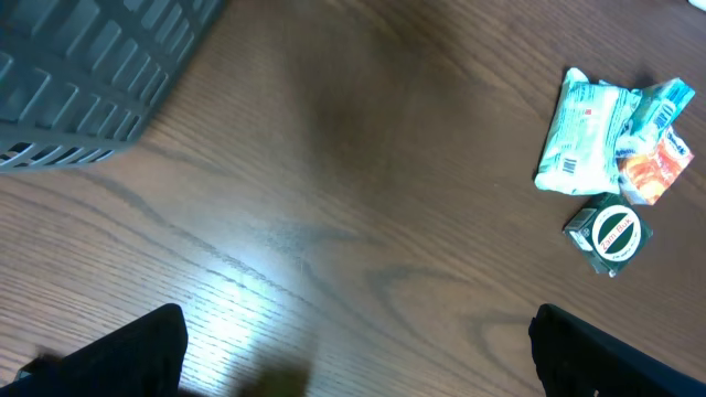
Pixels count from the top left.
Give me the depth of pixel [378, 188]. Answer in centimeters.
34.1
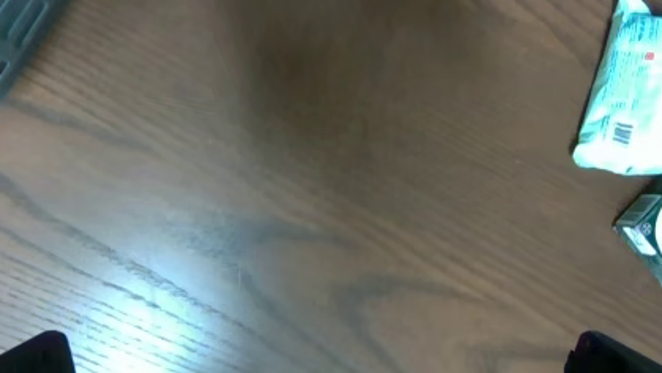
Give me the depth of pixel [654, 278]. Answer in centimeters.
38.4
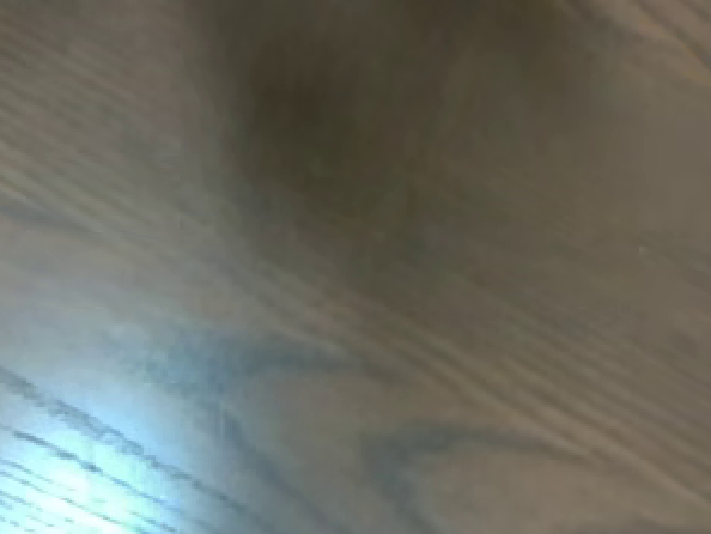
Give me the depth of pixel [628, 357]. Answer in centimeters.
36.1
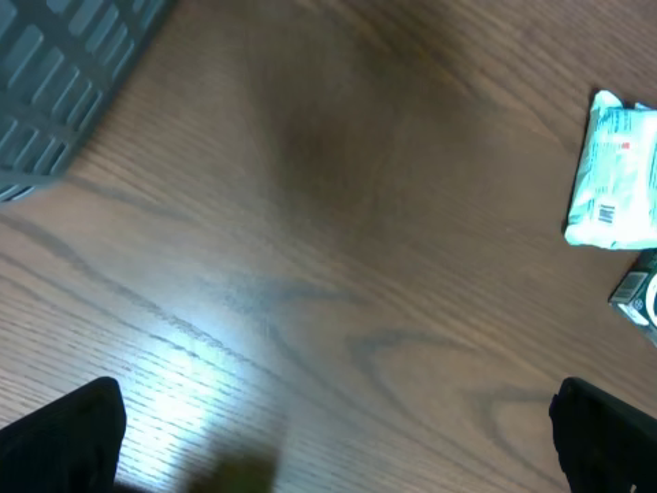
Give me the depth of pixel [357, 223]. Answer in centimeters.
34.0
